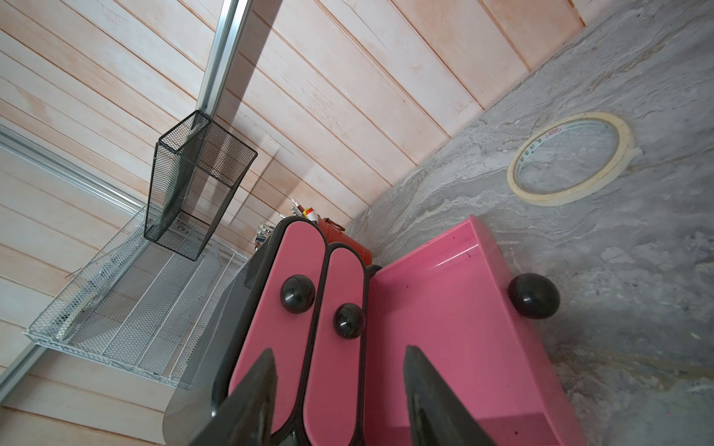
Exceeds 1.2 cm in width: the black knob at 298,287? Yes
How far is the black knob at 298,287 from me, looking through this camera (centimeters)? Somewhere near 20.9 cm.
